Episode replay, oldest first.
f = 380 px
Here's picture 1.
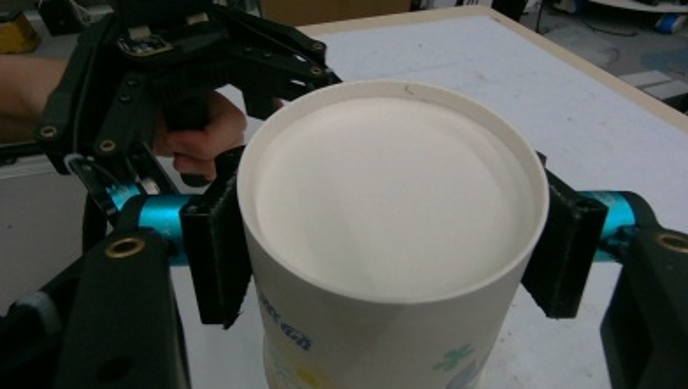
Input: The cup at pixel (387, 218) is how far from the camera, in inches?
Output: 3.0 inches
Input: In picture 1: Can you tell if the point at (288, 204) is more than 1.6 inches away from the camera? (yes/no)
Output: yes
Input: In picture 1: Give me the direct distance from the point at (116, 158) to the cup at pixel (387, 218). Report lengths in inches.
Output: 4.3 inches
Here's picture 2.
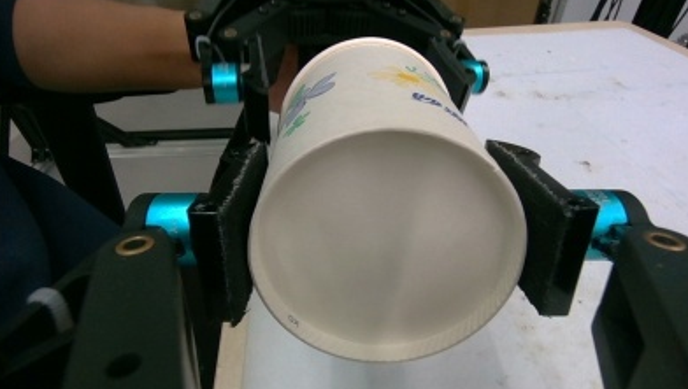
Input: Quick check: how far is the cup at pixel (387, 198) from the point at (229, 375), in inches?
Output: 6.1 inches
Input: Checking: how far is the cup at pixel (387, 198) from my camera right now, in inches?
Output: 2.9 inches
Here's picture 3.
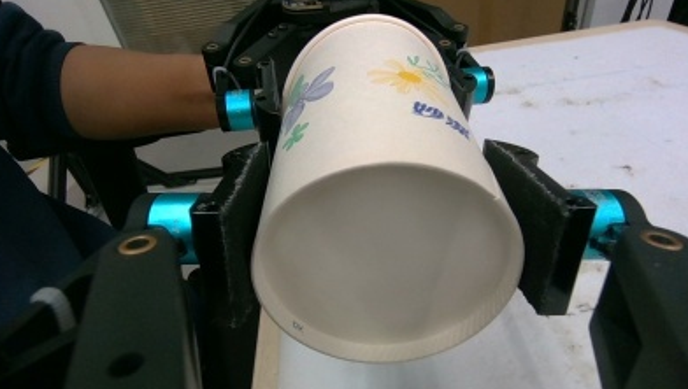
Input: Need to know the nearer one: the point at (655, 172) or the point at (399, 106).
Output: the point at (399, 106)
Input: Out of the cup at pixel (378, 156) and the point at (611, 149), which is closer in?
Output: the cup at pixel (378, 156)
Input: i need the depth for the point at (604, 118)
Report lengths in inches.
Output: 13.6 inches
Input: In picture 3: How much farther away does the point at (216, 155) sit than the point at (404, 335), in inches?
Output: 62.2 inches
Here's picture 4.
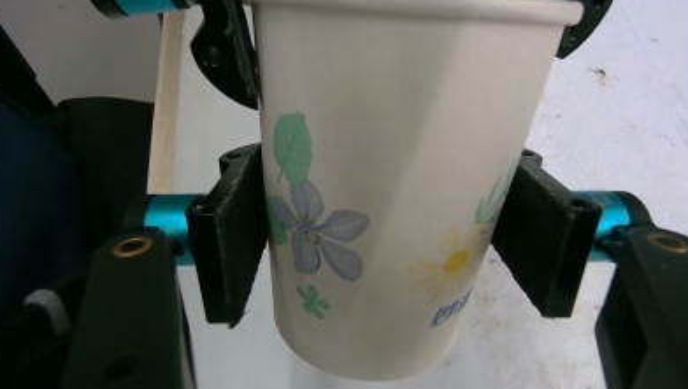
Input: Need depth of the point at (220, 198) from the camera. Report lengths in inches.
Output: 2.5 inches
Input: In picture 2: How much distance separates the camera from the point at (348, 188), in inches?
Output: 2.8 inches
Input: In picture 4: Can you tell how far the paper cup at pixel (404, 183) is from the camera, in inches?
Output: 2.3 inches
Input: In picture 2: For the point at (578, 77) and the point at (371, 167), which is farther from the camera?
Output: the point at (578, 77)
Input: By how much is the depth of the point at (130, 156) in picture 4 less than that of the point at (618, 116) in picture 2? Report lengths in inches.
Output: 2.2 inches
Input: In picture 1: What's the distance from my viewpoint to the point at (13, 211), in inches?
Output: 43.1 inches
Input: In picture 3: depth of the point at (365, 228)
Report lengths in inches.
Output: 2.8 inches
